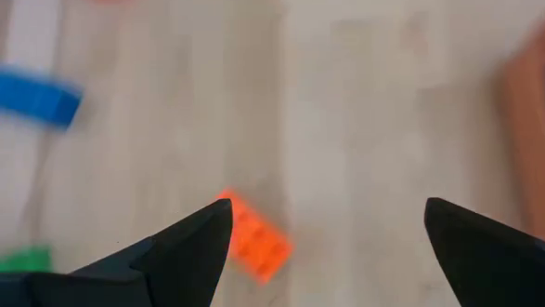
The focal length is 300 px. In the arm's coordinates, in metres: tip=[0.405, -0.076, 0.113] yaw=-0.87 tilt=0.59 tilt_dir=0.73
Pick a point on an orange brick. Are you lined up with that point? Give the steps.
Orange brick: pixel (254, 238)
Where the gripper would land: (316, 220)
Offset right in the picture ≈ -0.042 m
Offset up in the picture ≈ -0.012 m
Picture right, in the arm's axes = (cos(yaw), sin(yaw)) = (cos(-0.87), sin(-0.87)) = (0.645, -0.764)
Picture up, in the arm's axes = (-sin(yaw), cos(yaw)) = (0.764, 0.645)
Move = offset right × picture right + offset up × picture up = -0.042 × (0.645, -0.764) + (-0.012) × (0.764, 0.645) = (-0.036, 0.024) m
Goal = tip + move = (0.405, -0.076) + (-0.036, 0.024) = (0.369, -0.052) m
Distance to move = √((-0.036)² + 0.024²) = 0.043 m
Lined up (within 0.02 m)? 0.043 ≥ 0.02, so no
